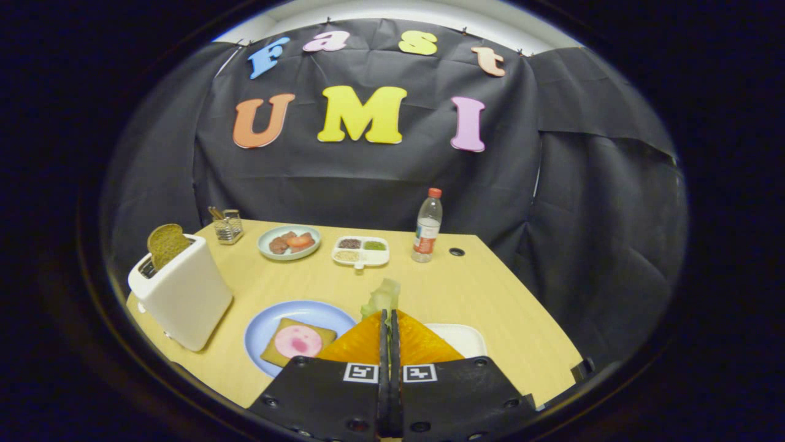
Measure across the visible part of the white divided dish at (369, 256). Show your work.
True size ≈ 16.7 cm
Edges: (332, 251), (389, 254)
Apparent size = sqrt((389 - 332)^2 + (254 - 251)^2) = 57 px
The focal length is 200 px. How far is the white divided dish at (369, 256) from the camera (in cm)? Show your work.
Distance from the camera = focal length * true size / apparent size = 200 * 16.7 / 57 = 58.6 cm
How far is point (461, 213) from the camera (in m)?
0.924
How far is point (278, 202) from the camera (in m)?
0.759
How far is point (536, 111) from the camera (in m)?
0.648
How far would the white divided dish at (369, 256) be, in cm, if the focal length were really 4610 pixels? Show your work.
Distance from the camera = focal length * true size / apparent size = 4610 * 16.7 / 57 = 1350.6 cm
